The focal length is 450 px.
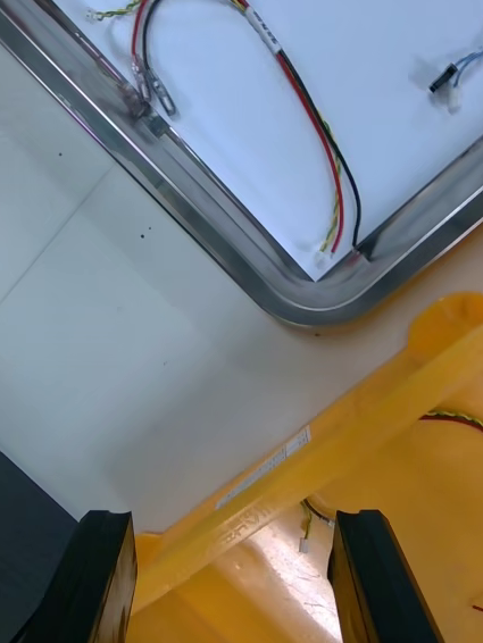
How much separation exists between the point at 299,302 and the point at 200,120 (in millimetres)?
103

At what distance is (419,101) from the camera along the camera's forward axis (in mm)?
202

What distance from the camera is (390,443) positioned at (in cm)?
26.0

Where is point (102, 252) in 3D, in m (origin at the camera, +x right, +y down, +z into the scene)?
(-0.078, -0.039, 0.252)

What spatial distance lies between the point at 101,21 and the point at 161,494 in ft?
0.903

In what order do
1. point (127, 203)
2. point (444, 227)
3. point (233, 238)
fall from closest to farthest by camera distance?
point (444, 227) < point (233, 238) < point (127, 203)

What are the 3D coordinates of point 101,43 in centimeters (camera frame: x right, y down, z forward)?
(-7.0, -13.8, 21.6)

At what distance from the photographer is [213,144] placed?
8.73 inches

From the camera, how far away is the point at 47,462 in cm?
30.2

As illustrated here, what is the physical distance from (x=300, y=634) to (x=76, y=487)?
7.21 inches

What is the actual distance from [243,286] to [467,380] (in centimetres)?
10.2

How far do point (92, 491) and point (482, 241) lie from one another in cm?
28.2

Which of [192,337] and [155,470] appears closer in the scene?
[192,337]

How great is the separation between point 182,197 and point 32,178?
10.1cm

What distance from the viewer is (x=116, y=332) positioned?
0.265 metres

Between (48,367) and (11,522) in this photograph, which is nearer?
(48,367)

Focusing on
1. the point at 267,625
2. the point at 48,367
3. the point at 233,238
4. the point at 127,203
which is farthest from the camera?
the point at 267,625

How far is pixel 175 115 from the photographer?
220 mm

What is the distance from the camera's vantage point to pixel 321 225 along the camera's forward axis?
0.224 m

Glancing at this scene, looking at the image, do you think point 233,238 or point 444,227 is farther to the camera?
point 233,238

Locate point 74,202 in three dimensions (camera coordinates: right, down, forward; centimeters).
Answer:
(-9.3, -6.6, 24.5)

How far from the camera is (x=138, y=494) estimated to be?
0.300 metres

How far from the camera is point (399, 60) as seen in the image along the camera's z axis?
7.81 inches
